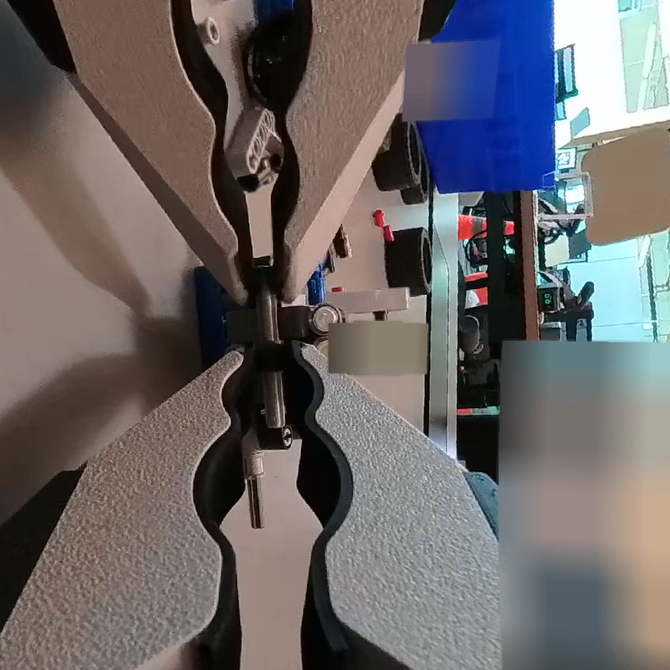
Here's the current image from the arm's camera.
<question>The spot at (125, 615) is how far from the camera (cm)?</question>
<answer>6.6</answer>
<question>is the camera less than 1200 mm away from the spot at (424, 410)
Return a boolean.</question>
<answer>true</answer>
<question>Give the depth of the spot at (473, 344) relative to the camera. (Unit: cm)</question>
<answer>270.9</answer>
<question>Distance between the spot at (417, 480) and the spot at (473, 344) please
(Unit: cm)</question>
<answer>267.8</answer>
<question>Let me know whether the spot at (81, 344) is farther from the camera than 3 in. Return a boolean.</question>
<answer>true</answer>
